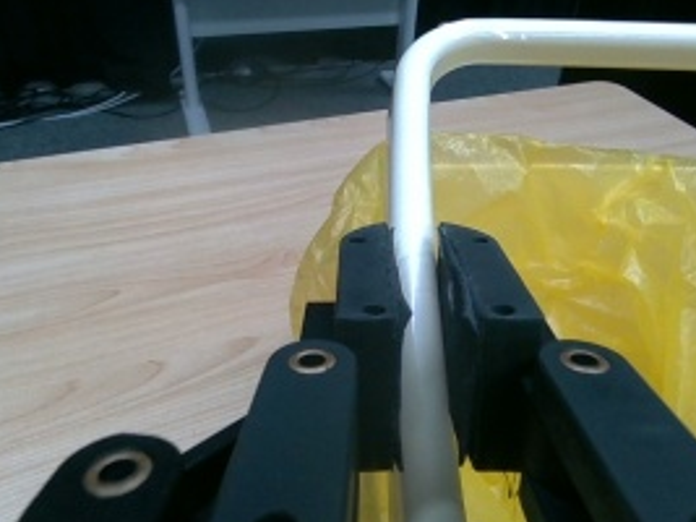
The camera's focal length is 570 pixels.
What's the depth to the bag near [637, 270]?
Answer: The depth is 18.5 centimeters.
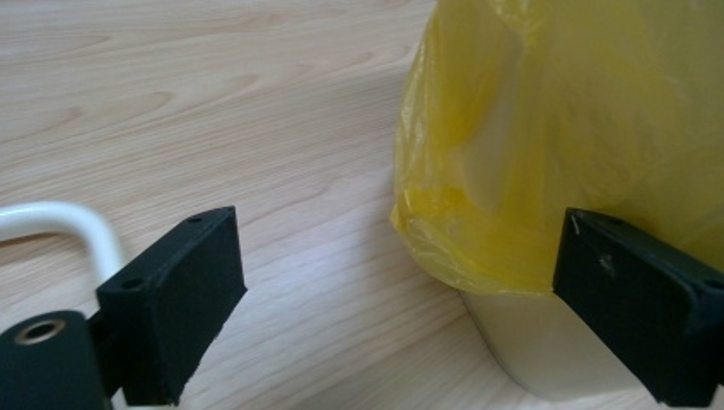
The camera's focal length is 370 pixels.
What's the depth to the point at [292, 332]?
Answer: The depth is 13.9 centimeters.
